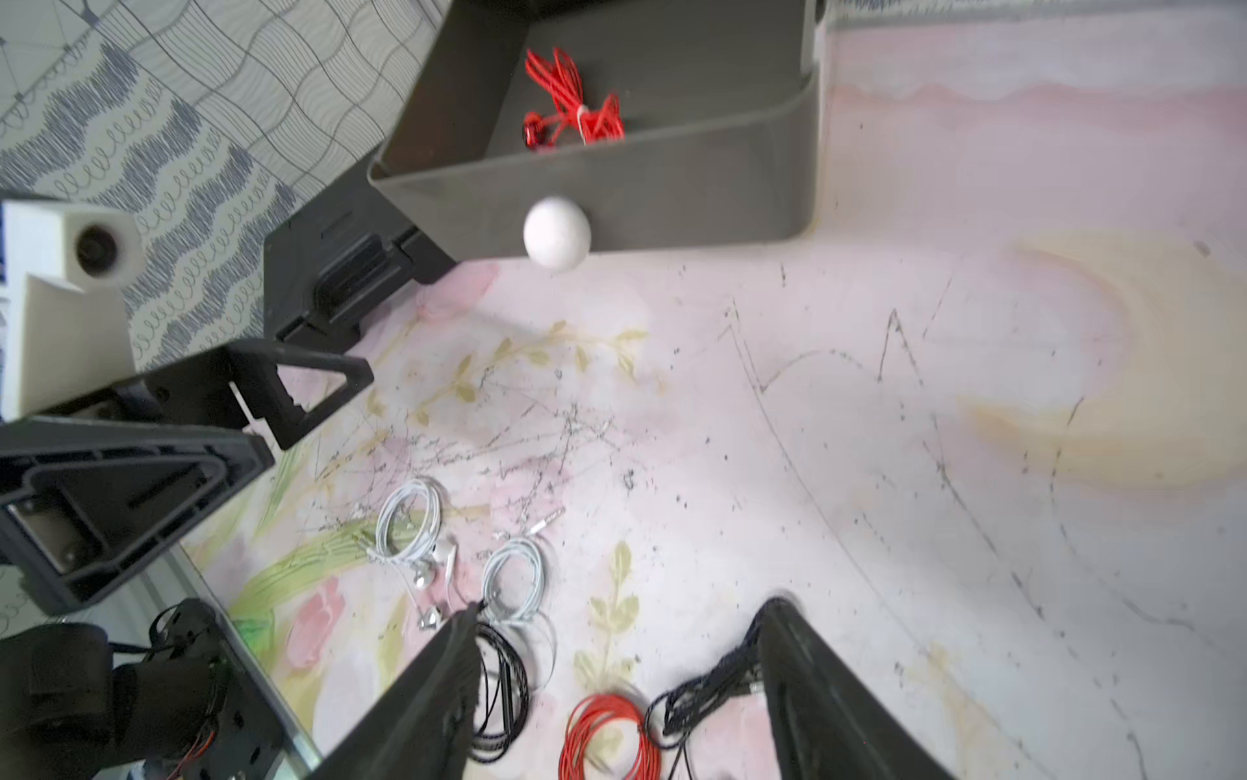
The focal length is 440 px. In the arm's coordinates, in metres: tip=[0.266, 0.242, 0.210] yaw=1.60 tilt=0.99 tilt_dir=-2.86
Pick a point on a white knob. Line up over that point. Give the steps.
White knob: pixel (556, 223)
Spot straight below the gripper: (733, 629)
Error right in the picture ≈ -0.034 m
Error up in the picture ≈ 0.137 m
Picture right, in the arm's axes = (cos(yaw), sin(yaw)) = (cos(1.60), sin(1.60)) = (-0.029, 1.000)
Picture up, in the arm's axes = (-sin(yaw), cos(yaw)) = (-1.000, -0.029)
Move = error right · picture right + error up · picture up = -0.034 · (-0.029, 1.000) + 0.137 · (-1.000, -0.029) = (-0.136, -0.038) m
New position = tip + move = (0.266, 0.242) + (-0.136, -0.038) = (0.130, 0.204) m
Distance to move = √((-0.136)² + (-0.038)²) = 0.141 m
Already lined up (within 0.02 m)? 0.141 ≥ 0.02, so no
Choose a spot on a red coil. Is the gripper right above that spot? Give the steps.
Red coil: pixel (560, 79)
Spot straight below the gripper: (733, 629)
Error right in the picture ≈ -0.047 m
Error up in the picture ≈ 0.255 m
Picture right, in the arm's axes = (cos(yaw), sin(yaw)) = (cos(1.60), sin(1.60)) = (-0.029, 1.000)
Picture up, in the arm's axes = (-sin(yaw), cos(yaw)) = (-1.000, -0.029)
Move = error right · picture right + error up · picture up = -0.047 · (-0.029, 1.000) + 0.255 · (-1.000, -0.029) = (-0.254, -0.054) m
New position = tip + move = (0.266, 0.242) + (-0.254, -0.054) = (0.012, 0.188) m
Distance to move = √((-0.254)² + (-0.054)²) = 0.260 m
Lined up (within 0.02 m)? 0.260 ≥ 0.02, so no
